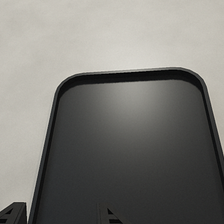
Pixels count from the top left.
Question: Need depth of the tray at x=133, y=151 from the camera.
Answer: 0.201 meters.

Question: Check whether the point at x=61, y=10 lies at a greater depth than the point at x=11, y=115. True or false?
Answer: True.

Question: Let me know the depth of the point at x=105, y=141.
Answer: 0.208 meters.

Question: Work out whether the point at x=193, y=161 or the point at x=109, y=13 is the more distant one.
Answer: The point at x=109, y=13.

